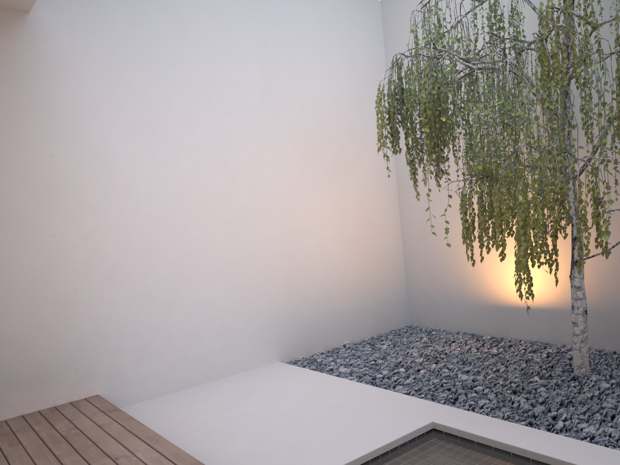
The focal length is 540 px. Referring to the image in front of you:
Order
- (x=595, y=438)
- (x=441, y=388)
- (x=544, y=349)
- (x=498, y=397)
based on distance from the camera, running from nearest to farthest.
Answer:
(x=595, y=438) < (x=498, y=397) < (x=441, y=388) < (x=544, y=349)

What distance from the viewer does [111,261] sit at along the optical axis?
4172 mm

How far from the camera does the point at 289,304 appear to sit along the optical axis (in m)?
4.83

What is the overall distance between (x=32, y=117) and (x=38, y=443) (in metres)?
1.99

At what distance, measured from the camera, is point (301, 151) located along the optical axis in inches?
195

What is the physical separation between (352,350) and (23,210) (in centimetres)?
259

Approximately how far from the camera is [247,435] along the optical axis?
125 inches

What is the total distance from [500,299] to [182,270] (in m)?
2.54

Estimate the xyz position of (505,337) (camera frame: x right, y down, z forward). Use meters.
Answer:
(1.68, 0.91, 4.43)

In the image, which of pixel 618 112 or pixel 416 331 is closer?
pixel 618 112

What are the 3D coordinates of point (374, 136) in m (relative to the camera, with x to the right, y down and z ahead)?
(0.60, -0.93, 5.36)

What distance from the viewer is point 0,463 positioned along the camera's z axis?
9.99 ft

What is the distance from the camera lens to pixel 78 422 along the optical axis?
11.5 feet

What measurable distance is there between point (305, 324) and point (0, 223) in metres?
2.21

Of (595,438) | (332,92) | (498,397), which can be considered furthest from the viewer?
(332,92)

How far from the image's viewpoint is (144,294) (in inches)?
168

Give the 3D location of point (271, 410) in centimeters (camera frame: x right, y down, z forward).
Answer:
(-22, 112, 352)

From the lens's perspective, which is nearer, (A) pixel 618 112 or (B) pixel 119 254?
(A) pixel 618 112

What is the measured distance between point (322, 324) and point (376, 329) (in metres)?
0.62

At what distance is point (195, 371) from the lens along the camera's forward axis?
174 inches

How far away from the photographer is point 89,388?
160 inches

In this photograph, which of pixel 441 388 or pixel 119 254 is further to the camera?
pixel 119 254

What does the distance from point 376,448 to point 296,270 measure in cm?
240
